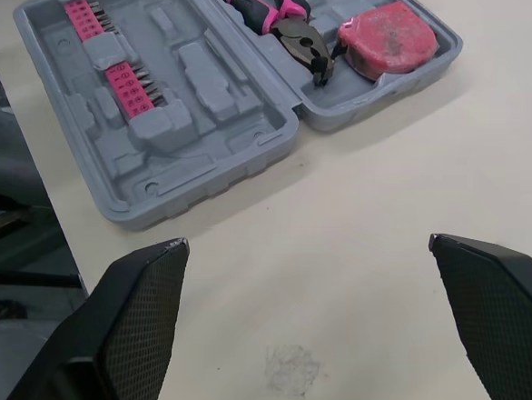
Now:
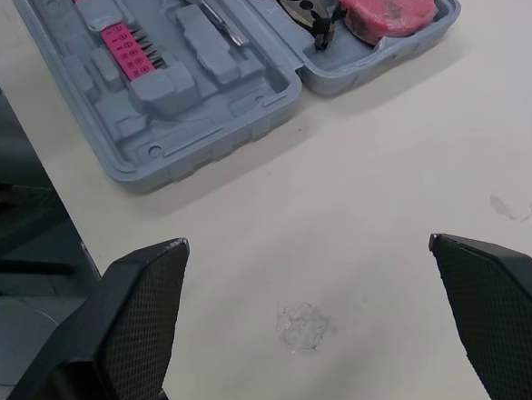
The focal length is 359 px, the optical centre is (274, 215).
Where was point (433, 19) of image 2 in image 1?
[434, 55]
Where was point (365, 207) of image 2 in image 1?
[361, 247]
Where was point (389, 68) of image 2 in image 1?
[390, 103]
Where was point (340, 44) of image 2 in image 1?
[340, 79]
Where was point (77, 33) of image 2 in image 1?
[83, 71]
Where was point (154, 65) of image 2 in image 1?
[154, 102]
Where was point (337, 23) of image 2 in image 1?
[338, 58]
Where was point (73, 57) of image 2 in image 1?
[77, 95]
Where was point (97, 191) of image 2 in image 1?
[94, 227]
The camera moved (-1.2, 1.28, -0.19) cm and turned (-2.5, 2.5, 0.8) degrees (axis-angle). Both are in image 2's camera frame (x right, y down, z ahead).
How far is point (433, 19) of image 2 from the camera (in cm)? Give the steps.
In image 1: (434, 55)
Lens distortion: small
With the camera's turn undone = (434, 55) rotated by (2.5, -2.5, -0.8) degrees = (416, 37)
Disparity in y = 37 - 19 = 18 px
Pixels from centre = 37 - 215 = -178 px
Depth = (focal length * move down - pixels from centre * move ahead) / disparity = (359 * 1.28 - (-178) * (-0.19)) / 18 = (459.52 - 33.82) / 18 = 425.7 / 18 = 23.6 cm
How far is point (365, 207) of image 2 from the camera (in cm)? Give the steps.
In image 1: (361, 247)
Lens distortion: small
With the camera's turn undone = (361, 247) rotated by (2.5, -2.5, -0.8) degrees = (345, 230)
Disparity in y = 230 - 207 = 23 px
Pixels from centre = 230 - 215 = 15 px
Depth = (focal length * move down - pixels from centre * move ahead) / disparity = (359 * 1.28 - 15 * (-0.19)) / 23 = (459.52 - (-2.85)) / 23 = 462.37 / 23 = 20.1 cm
